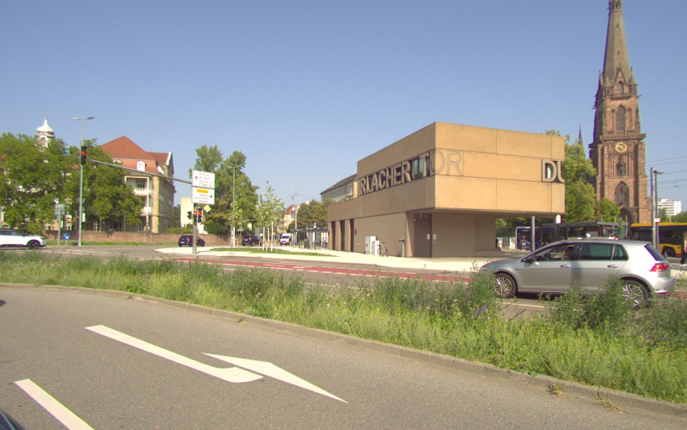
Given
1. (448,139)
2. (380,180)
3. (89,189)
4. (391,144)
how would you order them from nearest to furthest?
(448,139) → (391,144) → (380,180) → (89,189)

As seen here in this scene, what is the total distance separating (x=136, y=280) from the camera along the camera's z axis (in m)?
10.0

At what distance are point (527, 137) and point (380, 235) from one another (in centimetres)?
1144

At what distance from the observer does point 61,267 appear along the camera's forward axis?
41.4 ft

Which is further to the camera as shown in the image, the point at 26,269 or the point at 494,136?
the point at 494,136

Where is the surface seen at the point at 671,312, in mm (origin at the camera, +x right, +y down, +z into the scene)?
(4035, 1159, 5070)

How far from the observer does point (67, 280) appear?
34.5ft

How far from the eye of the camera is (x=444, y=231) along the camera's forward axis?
2698 cm

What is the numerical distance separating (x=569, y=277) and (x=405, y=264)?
1340 centimetres

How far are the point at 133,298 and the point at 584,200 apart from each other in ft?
244

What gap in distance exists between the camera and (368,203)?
3254 cm

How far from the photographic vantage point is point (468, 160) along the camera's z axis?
23650 millimetres

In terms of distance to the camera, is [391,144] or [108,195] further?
[108,195]

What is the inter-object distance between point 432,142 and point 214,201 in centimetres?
1727

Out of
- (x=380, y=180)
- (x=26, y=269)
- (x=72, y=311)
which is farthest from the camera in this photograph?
(x=380, y=180)

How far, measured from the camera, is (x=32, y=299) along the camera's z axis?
9067mm

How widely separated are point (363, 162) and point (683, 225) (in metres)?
25.8

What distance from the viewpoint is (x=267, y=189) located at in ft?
114

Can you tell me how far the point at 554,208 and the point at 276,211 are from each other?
69.8 feet

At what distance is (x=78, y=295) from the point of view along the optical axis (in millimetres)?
9696

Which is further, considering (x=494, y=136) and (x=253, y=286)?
(x=494, y=136)

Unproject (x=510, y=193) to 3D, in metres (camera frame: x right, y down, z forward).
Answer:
(9.80, -1.21, 24.41)

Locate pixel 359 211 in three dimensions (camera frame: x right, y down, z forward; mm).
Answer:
(1345, -256, 34451)
